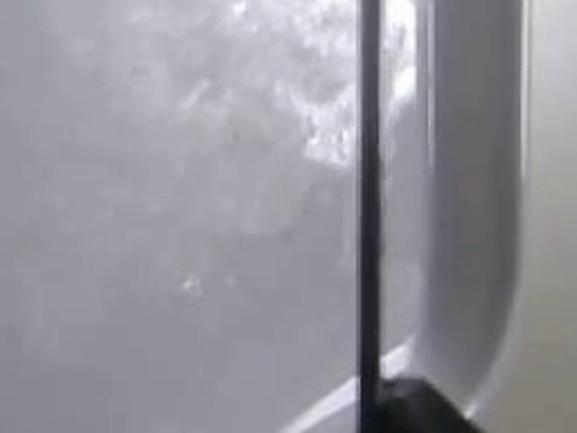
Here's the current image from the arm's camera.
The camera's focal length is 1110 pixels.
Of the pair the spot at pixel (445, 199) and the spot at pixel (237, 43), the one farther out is the spot at pixel (445, 199).
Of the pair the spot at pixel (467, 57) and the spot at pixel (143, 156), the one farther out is the spot at pixel (467, 57).
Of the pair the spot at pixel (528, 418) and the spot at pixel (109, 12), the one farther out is the spot at pixel (528, 418).
